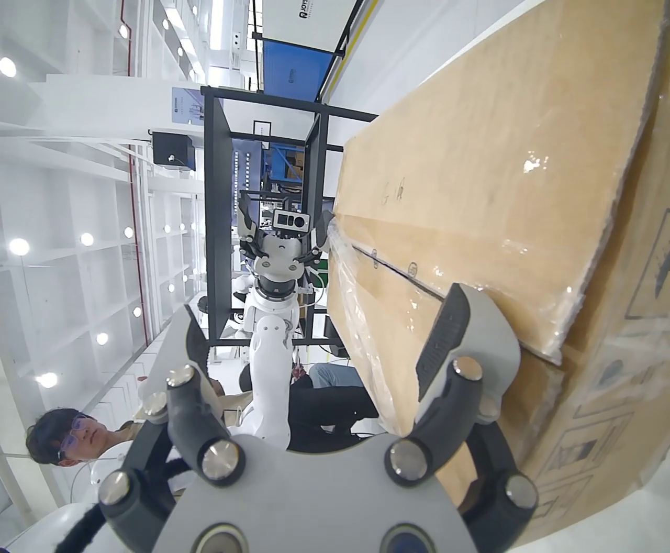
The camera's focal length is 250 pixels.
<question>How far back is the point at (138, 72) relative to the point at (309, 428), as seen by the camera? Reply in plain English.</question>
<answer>The point at (138, 72) sits 244.0 cm further back.</answer>
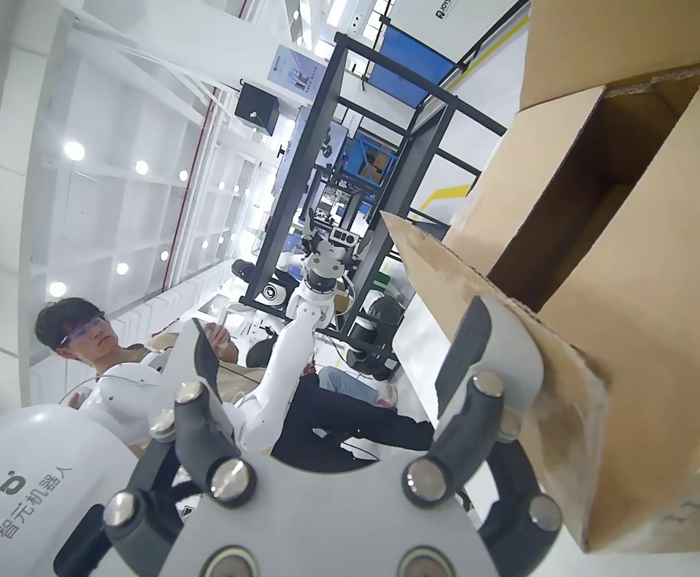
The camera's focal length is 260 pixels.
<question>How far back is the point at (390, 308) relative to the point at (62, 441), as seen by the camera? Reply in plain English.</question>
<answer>The point at (390, 308) sits 146.7 cm further back.</answer>
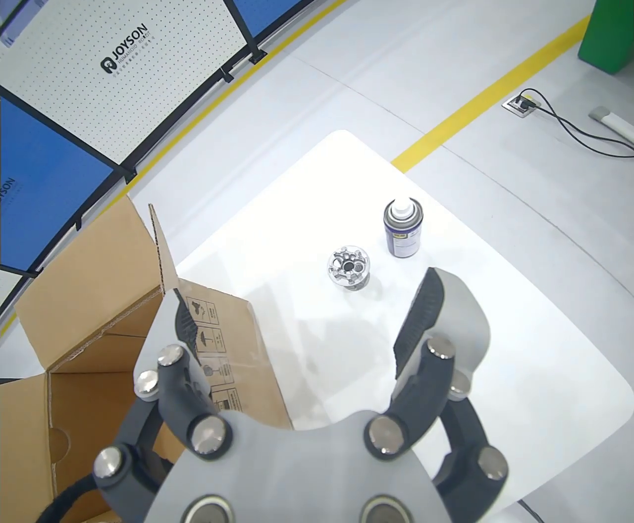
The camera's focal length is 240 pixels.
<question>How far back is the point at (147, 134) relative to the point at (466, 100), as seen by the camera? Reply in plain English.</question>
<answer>The point at (147, 134) sits 80.7 cm further back.</answer>
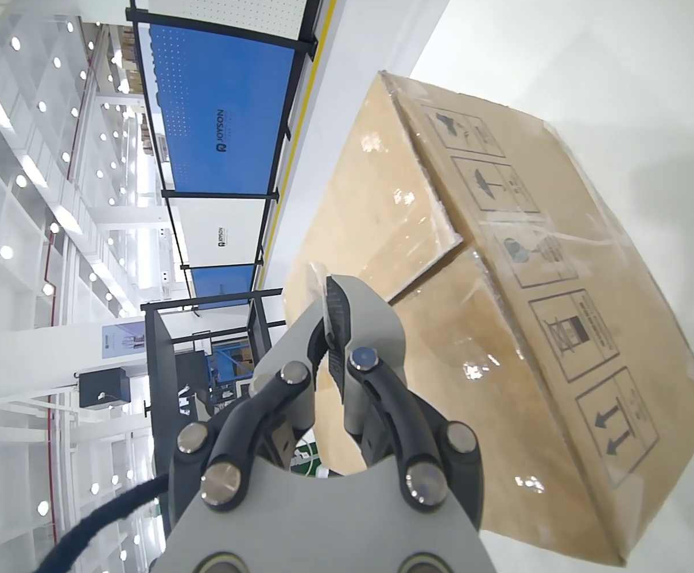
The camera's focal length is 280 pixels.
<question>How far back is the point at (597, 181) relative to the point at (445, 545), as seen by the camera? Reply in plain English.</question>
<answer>The point at (597, 181) sits 15.0 cm further back.</answer>
